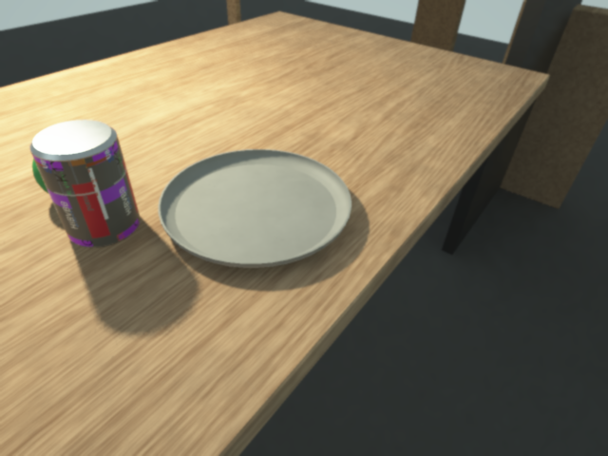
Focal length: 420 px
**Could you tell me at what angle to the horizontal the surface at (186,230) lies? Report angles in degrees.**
0°

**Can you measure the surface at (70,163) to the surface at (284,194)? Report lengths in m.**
0.230 m

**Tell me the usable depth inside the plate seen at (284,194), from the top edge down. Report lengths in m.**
0.015 m

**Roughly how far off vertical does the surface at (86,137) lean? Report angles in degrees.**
90°

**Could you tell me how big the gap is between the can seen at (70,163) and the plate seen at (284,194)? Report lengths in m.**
0.022 m

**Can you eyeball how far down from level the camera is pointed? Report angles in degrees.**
40°

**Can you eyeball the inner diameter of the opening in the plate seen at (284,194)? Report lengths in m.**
0.212 m

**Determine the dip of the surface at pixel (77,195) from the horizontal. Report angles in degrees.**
90°

